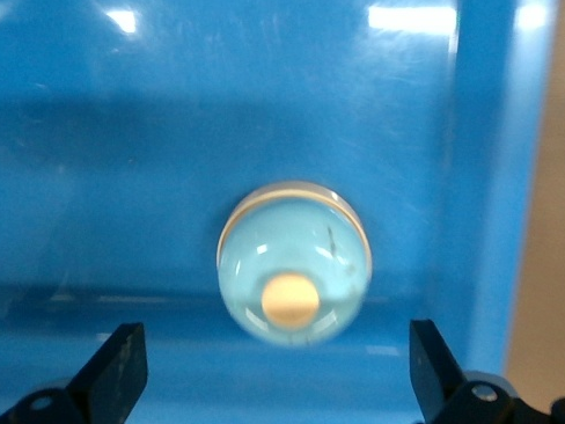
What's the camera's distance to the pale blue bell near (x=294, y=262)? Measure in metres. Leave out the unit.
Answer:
0.161
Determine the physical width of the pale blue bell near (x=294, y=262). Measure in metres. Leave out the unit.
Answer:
0.062
